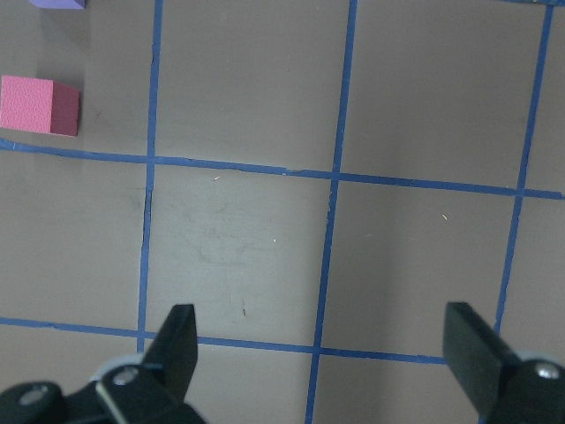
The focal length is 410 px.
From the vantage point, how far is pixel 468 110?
18.66 inches

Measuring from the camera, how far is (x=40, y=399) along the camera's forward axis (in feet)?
0.28

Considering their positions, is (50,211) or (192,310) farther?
(50,211)

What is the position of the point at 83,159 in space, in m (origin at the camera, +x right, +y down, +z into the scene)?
(-0.238, -0.061, 0.479)

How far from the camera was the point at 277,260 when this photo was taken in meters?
0.49

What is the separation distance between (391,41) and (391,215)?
201mm

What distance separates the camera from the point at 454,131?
0.48 metres

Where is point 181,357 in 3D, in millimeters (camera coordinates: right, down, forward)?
(-30, 41, 115)

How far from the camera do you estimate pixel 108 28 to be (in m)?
0.46

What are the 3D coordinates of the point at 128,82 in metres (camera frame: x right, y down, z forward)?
(-0.181, -0.147, 0.468)

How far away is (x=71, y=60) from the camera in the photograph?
0.46 metres

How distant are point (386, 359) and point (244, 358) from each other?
0.587 ft

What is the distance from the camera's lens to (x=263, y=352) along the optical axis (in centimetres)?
51.1

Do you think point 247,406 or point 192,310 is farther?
point 247,406

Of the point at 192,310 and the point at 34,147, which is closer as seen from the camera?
the point at 192,310

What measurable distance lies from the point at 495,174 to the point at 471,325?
421mm

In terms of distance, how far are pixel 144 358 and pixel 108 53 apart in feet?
1.48

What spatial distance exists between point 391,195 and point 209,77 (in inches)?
9.94

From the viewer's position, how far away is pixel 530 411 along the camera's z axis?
0.09 metres

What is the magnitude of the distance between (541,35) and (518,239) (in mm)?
238

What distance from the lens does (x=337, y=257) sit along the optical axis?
495mm
